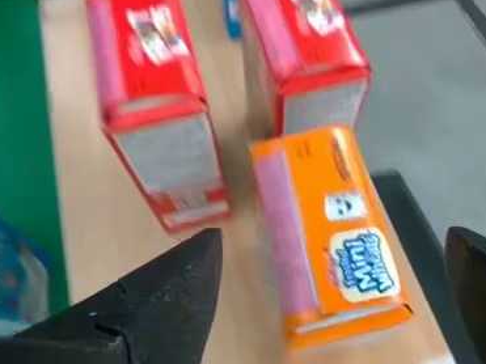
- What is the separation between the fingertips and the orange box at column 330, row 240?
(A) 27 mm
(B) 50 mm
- (A)
